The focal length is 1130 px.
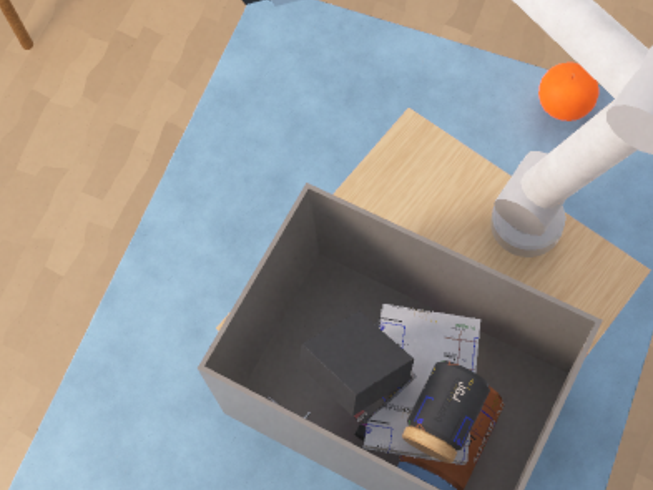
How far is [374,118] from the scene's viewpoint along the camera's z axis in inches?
64.43

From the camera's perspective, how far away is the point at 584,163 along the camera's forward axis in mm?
1259

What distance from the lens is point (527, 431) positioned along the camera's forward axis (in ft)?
4.770

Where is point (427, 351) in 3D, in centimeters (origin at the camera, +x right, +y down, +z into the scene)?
(12.3, 12.9, 138.2)

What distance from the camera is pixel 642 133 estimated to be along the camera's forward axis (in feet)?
3.652

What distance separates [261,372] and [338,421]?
12.0 cm

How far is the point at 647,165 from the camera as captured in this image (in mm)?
1585

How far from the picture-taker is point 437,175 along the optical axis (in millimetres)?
1597

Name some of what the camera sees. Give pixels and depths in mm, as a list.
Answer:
- jar [446, 411]: 1280 mm

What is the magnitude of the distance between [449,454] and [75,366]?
0.539 meters

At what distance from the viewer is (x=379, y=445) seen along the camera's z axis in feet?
4.376

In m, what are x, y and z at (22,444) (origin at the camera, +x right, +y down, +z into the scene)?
(-0.623, 0.408, 2.315)

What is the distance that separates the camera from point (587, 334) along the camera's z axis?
132.4 cm
